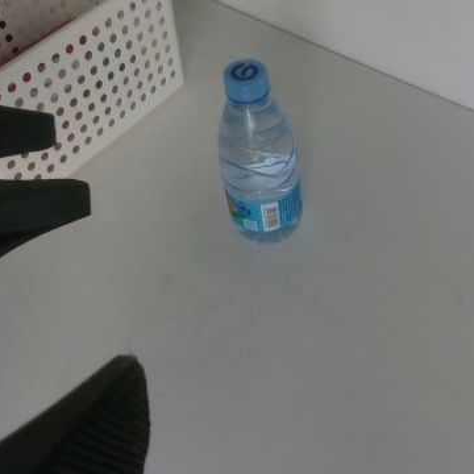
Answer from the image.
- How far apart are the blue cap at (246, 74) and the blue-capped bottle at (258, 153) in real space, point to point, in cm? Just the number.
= 5.9
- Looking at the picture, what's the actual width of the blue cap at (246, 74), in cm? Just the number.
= 3.1
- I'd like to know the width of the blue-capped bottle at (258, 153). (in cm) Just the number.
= 6.0
